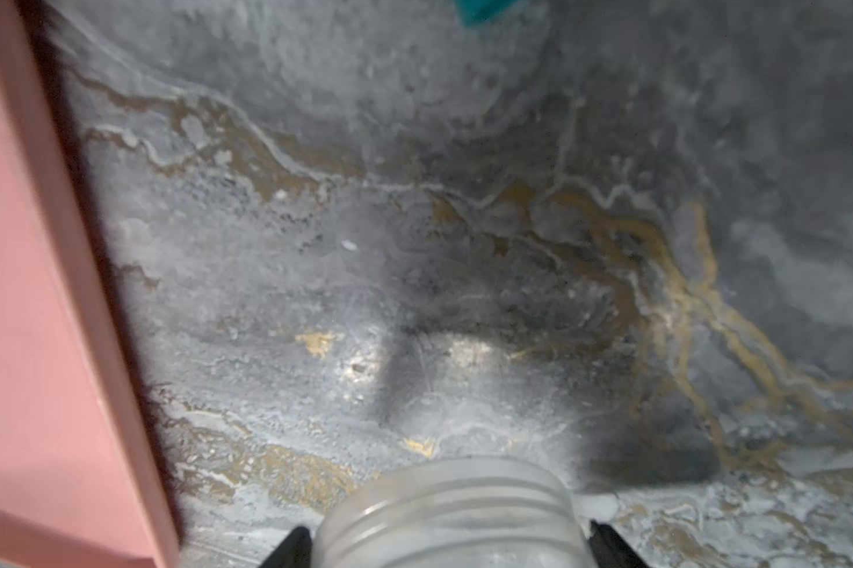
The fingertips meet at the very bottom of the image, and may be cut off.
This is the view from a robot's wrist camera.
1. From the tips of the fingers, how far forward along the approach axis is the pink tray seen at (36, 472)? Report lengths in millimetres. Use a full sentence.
The fingertips would draw level with the pink tray seen at (36, 472) after a forward move of 48 mm.
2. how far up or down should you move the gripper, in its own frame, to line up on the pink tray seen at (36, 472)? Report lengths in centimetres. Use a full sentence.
For the arm to point straight at the pink tray seen at (36, 472), its up/down shift in the gripper's own frame is 2.6 cm down.
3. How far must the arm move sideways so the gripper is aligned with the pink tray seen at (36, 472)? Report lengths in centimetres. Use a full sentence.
Centering the tool tip on the pink tray seen at (36, 472) calls for a sideways translation of 16.3 cm left.
